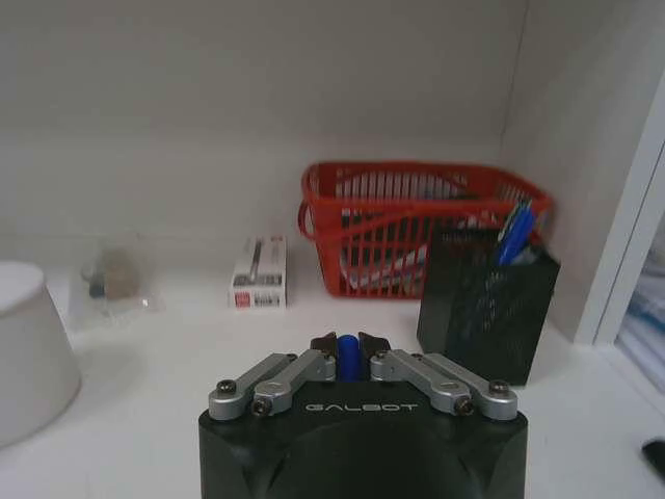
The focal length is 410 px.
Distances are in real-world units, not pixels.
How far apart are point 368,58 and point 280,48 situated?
10.7cm

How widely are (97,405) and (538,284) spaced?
0.327 m

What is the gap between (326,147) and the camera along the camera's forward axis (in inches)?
20.93

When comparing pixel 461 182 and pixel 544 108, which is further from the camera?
pixel 461 182

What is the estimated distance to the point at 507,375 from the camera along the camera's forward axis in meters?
0.312

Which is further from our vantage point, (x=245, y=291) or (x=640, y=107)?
(x=245, y=291)

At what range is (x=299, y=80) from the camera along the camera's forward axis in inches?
19.58

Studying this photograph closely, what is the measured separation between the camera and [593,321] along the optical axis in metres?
0.359

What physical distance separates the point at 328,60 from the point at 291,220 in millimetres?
212

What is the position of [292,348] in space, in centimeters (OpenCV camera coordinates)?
(-3.1, 8.5, 35.8)

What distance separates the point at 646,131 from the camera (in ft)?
0.957

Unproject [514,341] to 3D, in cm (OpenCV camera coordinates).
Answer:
(13.8, 6.6, 29.8)

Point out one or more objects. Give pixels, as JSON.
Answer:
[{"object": "black mesh pen cup", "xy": [485, 301]}, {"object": "blue pen", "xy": [348, 359]}]

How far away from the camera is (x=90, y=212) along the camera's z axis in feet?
1.859

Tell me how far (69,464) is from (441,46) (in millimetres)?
534

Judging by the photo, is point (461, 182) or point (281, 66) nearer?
point (281, 66)

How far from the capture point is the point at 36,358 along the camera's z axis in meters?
0.263

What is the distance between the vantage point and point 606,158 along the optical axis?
330 millimetres
